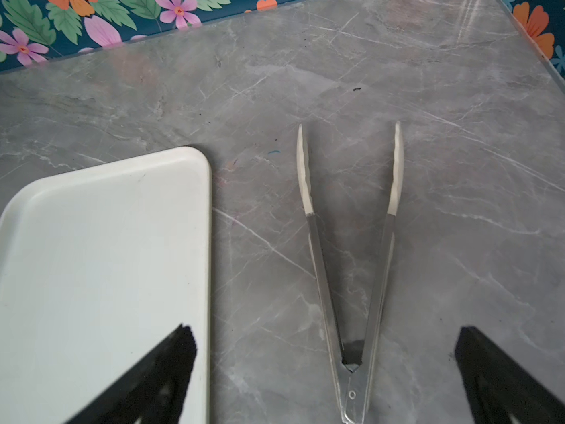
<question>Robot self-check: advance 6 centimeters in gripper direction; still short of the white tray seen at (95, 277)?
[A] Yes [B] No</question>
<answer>[A]</answer>
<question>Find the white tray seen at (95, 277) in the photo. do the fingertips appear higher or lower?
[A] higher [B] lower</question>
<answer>[B]</answer>
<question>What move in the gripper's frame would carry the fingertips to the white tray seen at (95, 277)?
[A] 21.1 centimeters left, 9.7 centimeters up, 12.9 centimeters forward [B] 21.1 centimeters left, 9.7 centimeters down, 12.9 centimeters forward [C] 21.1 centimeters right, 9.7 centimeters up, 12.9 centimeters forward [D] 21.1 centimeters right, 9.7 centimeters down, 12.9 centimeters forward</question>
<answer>[B]</answer>
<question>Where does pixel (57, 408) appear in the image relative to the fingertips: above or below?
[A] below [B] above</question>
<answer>[A]</answer>
